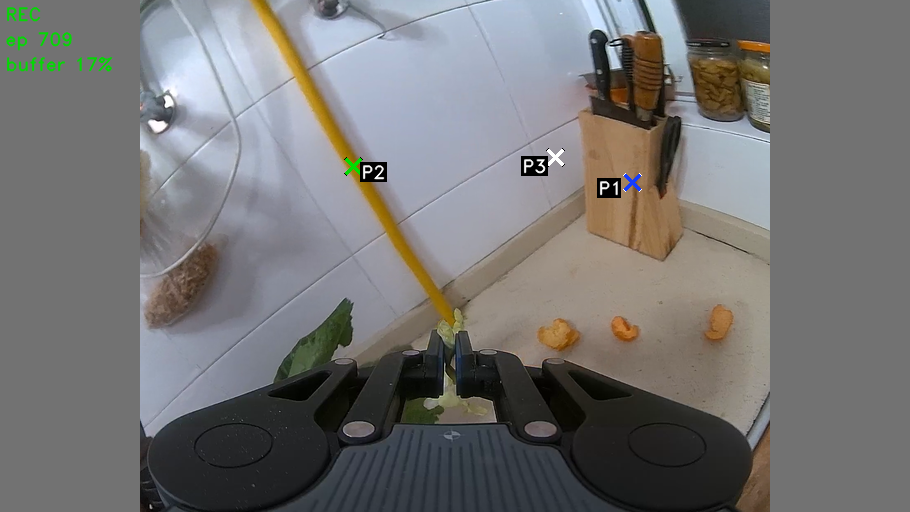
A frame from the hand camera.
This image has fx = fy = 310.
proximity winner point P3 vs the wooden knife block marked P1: The wooden knife block marked P1
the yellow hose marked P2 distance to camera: 35cm
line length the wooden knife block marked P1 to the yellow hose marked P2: 35cm
